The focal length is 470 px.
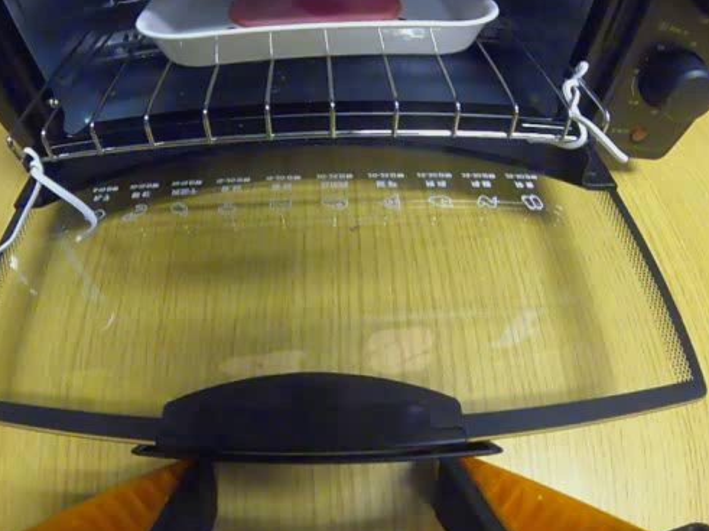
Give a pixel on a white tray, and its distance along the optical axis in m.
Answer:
(315, 38), 0.164 m

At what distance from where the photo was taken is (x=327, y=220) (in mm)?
203

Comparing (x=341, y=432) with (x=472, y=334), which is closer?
(x=341, y=432)

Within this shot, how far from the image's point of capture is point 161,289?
18.4cm

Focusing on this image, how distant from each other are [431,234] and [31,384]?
0.621ft

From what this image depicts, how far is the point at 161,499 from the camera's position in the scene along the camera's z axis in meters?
0.109

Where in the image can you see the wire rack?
(286, 110)

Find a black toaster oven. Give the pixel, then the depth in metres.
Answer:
(676, 16), 0.134 metres

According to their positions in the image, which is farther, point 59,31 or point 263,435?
point 59,31

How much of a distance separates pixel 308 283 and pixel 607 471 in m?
0.155

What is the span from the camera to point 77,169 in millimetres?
192

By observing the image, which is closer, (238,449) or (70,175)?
(238,449)

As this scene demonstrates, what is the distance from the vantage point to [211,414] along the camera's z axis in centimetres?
12.8

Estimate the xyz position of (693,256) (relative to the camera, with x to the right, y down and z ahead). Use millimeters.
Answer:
(188, -8, 213)

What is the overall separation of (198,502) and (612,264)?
21.0 centimetres

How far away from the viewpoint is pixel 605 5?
144 mm

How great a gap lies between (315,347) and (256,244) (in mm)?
56

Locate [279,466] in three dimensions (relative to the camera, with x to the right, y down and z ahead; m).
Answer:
(-0.026, 0.082, 0.153)

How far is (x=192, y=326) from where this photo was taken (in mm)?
178

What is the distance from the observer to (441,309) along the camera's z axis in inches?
7.43
